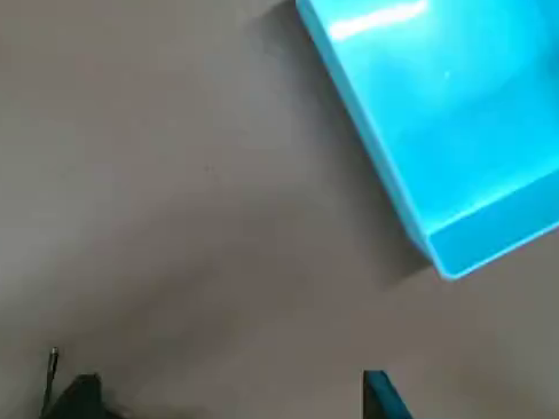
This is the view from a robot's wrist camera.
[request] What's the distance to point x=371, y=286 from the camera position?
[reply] approx. 519 mm
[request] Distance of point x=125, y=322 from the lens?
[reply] approx. 508 mm
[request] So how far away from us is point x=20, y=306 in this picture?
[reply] approx. 497 mm
